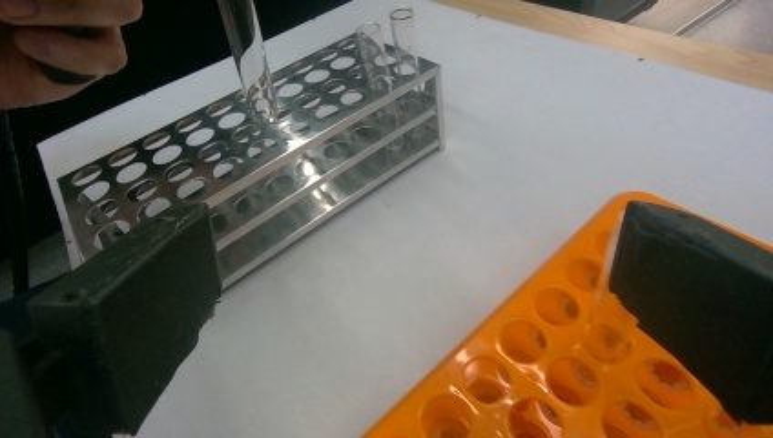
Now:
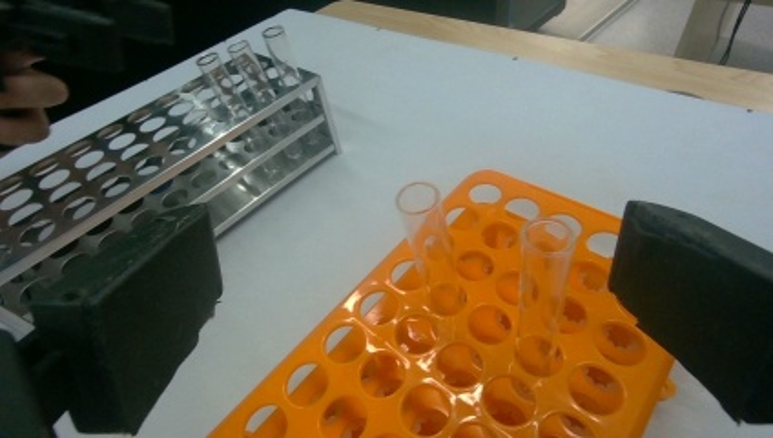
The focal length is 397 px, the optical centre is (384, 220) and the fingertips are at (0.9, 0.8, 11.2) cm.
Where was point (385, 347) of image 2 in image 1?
[521, 398]
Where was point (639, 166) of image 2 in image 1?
out of view
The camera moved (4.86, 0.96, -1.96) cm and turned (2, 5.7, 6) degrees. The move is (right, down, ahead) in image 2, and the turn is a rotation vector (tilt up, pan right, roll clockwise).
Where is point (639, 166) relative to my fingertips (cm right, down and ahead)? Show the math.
In image 1: out of view, so can't triangulate
Estimated depth ≈ 28.2 cm
Right of the camera = (x - centre x) · depth / focal length = (639 - 384) · 28.2 / 397 = 18.1 cm
Down from the camera = (y - centre y) · depth / focal length = (166 - 220) · 28.2 / 397 = -3.8 cm
From the fingertips = (right, down, depth) - fingertips = (18.1, -3.8, 28.2) - (0.9, 0.8, 11.2) = (17.2, -4.6, 17.0) cm
Would closing now pinch that exact spot? no
